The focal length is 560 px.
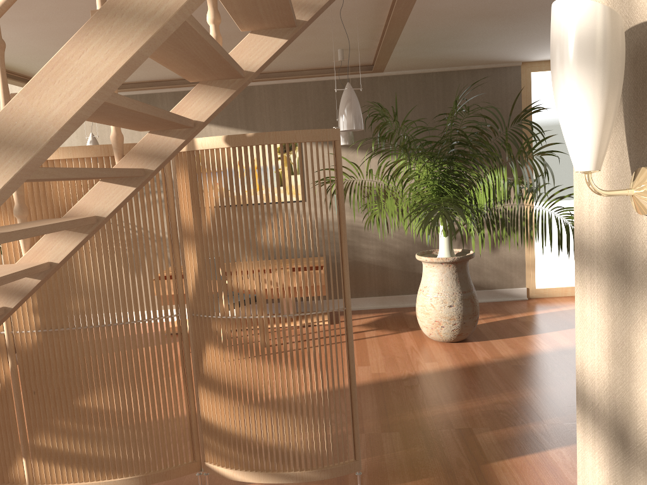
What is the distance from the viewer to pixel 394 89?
5.62 m

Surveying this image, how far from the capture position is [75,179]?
1.74 m

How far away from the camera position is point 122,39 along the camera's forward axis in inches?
47.6

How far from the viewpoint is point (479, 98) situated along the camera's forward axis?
5.61m

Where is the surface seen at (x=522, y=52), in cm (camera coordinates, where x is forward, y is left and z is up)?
(501, -178, 170)

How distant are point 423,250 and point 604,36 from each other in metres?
5.03

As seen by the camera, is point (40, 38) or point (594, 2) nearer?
point (594, 2)

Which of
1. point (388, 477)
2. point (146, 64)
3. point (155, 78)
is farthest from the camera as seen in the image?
point (155, 78)

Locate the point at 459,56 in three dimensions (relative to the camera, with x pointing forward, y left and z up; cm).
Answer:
(501, -121, 166)

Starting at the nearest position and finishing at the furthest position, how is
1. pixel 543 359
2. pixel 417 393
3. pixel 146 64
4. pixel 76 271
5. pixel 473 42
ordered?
pixel 76 271, pixel 417 393, pixel 543 359, pixel 473 42, pixel 146 64

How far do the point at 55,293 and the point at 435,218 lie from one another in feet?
7.50

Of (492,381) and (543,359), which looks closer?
(492,381)

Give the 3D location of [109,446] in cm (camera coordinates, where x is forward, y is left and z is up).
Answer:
(252, 96, -92)

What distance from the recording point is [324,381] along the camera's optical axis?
395 cm

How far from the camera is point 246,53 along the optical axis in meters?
2.11

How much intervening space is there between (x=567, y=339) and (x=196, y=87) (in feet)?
12.0

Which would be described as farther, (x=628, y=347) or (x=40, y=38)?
(x=40, y=38)

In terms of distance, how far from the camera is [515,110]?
18.4 feet

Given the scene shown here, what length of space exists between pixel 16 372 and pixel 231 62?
1.69 metres

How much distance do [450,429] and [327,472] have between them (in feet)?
3.00

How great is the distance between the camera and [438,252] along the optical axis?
4.83 meters

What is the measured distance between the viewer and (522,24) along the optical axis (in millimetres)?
3985

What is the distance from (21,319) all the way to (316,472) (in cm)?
146
